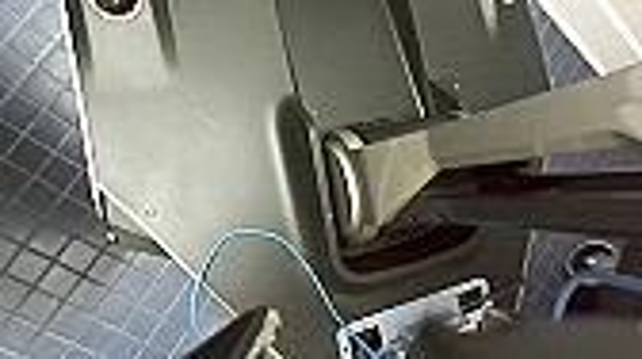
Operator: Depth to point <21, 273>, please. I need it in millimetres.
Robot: 579 mm.
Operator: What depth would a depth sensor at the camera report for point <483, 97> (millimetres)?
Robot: 498 mm.
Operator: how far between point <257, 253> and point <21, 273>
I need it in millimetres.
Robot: 489 mm.
